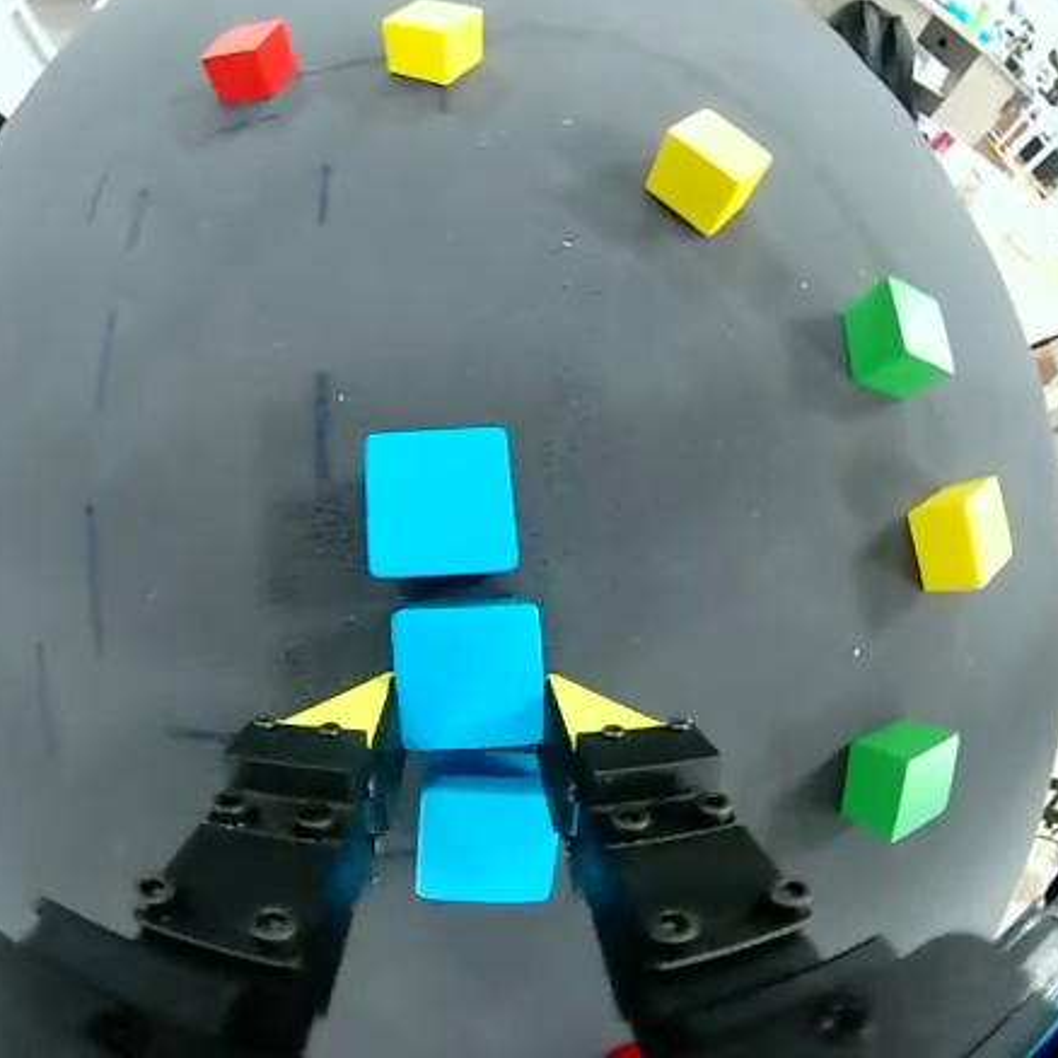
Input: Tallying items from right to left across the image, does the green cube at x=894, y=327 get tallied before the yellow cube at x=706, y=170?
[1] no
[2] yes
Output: [2]
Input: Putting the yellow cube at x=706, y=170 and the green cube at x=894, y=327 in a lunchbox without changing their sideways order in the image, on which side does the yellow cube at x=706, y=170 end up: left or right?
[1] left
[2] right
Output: [1]
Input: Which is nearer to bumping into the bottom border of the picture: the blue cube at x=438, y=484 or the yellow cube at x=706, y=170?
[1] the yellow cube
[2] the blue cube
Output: [2]
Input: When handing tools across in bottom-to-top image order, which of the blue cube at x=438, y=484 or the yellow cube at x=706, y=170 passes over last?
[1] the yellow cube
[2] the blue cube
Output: [1]
